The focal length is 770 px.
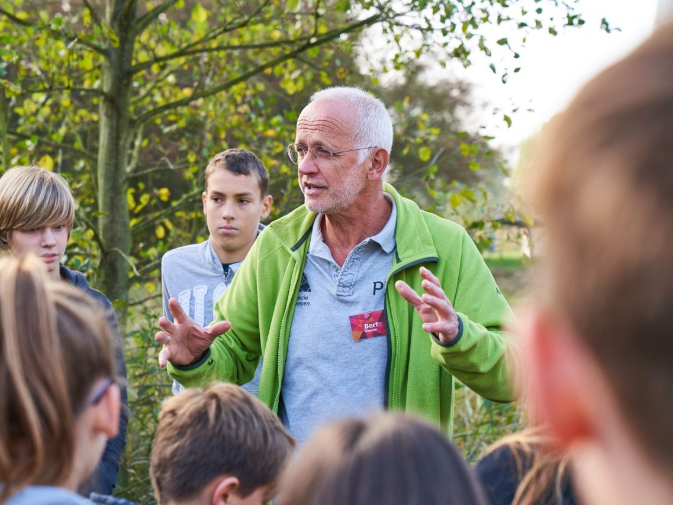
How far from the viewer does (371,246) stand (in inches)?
125

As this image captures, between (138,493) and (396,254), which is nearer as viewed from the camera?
(396,254)

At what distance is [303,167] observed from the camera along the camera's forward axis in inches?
133

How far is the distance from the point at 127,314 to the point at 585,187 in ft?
17.3

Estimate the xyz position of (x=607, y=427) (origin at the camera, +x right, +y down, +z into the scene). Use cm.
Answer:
(21, 13, 60)

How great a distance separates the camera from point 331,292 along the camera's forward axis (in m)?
3.13

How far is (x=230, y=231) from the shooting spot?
13.9 feet

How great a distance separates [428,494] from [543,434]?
0.46 metres

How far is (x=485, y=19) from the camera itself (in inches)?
190

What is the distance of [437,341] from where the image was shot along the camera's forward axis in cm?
262

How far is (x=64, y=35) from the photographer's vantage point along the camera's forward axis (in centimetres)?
483

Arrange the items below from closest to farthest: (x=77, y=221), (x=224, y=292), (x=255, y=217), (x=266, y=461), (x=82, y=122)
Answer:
(x=266, y=461) → (x=224, y=292) → (x=255, y=217) → (x=77, y=221) → (x=82, y=122)

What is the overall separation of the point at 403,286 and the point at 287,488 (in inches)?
50.8

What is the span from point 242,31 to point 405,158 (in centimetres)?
708

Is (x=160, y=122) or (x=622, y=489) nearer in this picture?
(x=622, y=489)

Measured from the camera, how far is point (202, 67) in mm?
6303

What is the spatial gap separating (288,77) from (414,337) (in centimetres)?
373

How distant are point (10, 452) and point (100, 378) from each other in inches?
8.3

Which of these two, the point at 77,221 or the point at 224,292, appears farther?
the point at 77,221

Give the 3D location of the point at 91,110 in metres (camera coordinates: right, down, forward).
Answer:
(-2.26, -1.31, 7.08)

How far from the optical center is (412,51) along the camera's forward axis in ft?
17.9

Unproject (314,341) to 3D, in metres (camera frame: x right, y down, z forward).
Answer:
(-0.09, 0.36, 3.07)

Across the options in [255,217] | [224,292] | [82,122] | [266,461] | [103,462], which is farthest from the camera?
[82,122]
